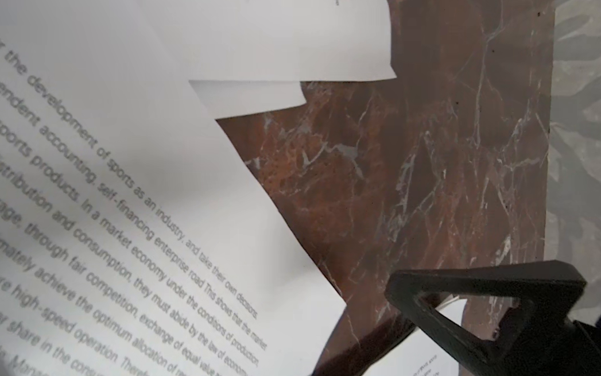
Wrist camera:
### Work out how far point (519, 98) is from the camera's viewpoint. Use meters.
0.443m

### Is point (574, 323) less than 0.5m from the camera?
yes

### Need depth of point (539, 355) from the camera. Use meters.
0.209m

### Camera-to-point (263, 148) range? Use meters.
0.149m

